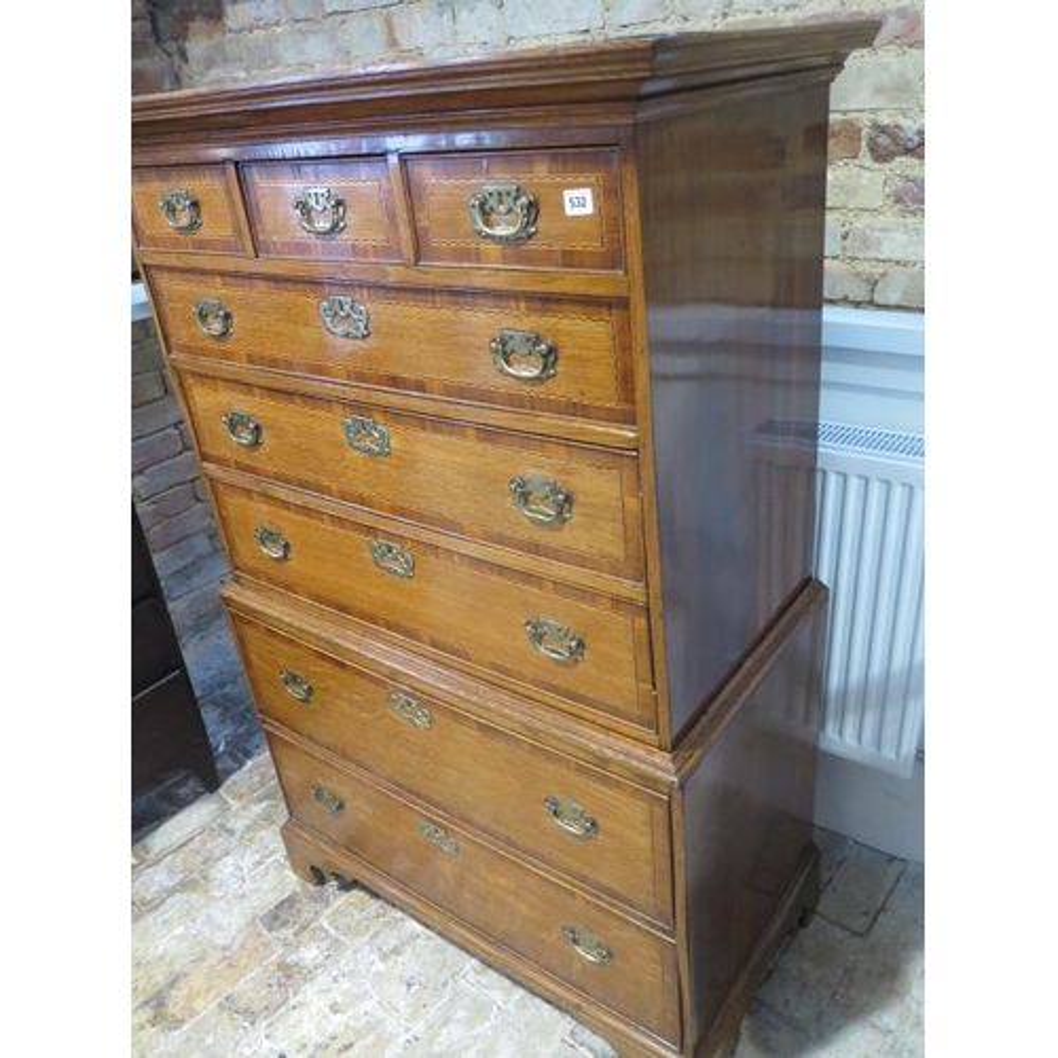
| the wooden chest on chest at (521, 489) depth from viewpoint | 207.7 centimeters |
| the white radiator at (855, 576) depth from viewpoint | 259.8 centimeters |
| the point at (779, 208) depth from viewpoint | 210.4 centimeters |
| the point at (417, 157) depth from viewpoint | 192.3 centimeters |
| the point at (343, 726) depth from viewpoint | 265.5 centimeters |
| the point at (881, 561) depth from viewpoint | 255.5 centimeters |
